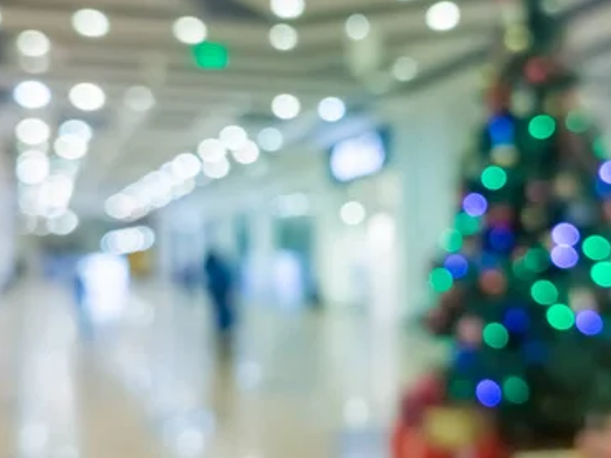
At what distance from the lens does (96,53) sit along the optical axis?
10.6 metres

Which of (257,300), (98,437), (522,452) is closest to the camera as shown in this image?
(522,452)

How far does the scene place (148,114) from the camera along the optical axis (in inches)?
612

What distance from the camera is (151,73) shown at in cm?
1164

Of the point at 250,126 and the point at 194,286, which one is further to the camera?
the point at 194,286

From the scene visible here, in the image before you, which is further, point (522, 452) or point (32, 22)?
point (32, 22)

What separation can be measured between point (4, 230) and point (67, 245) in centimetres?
3445

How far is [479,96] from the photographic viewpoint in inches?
198

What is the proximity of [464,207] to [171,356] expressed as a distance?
278 inches

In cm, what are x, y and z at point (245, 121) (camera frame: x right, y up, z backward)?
(-101, 184, -1638)

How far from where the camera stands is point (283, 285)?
80.1 ft

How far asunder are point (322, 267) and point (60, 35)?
37.9 feet

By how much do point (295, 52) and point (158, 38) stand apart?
61.6 inches

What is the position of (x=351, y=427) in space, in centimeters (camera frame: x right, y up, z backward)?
(33, -139, -671)

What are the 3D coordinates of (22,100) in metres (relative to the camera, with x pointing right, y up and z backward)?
(-4.19, 1.92, -14.45)

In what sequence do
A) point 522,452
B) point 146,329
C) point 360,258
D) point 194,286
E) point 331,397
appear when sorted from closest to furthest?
point 522,452 < point 331,397 < point 146,329 < point 360,258 < point 194,286

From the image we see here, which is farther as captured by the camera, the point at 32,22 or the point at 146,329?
the point at 146,329

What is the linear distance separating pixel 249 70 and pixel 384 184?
4.87m

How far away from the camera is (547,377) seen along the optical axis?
14.6 ft

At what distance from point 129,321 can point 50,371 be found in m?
7.09

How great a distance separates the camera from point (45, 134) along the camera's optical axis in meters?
18.9

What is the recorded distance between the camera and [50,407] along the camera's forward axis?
766 cm

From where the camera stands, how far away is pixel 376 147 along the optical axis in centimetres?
1585
